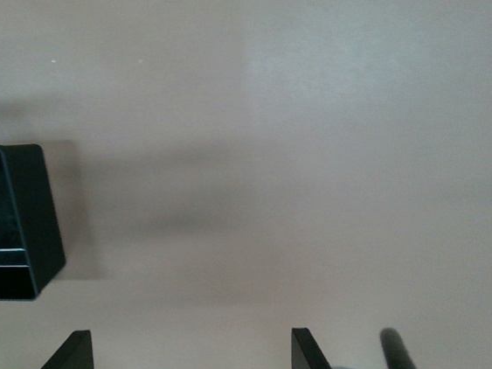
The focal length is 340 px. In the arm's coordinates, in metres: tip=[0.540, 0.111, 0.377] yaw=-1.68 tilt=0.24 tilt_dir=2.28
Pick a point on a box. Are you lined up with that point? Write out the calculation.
Box: pixel (29, 210)
Where the gripper would land: (244, 180)
Offset right in the picture: about -0.316 m
Offset up in the picture: about -0.035 m
Picture right, in the arm's axes = (cos(yaw), sin(yaw)) = (cos(-1.68), sin(-1.68)) = (-0.109, -0.994)
Picture up, in the arm's axes = (-sin(yaw), cos(yaw)) = (0.994, -0.109)
Move = offset right * picture right + offset up * picture up = -0.316 * (-0.109, -0.994) + (-0.035) * (0.994, -0.109) = (0.000, 0.318) m
New position = tip + move = (0.540, 0.111) + (0.000, 0.318) = (0.540, 0.429) m
Distance to move = sqrt(0.000^2 + 0.318^2) = 0.318 m
Lined up (within 0.02 m)? 0.318 >= 0.02, so no
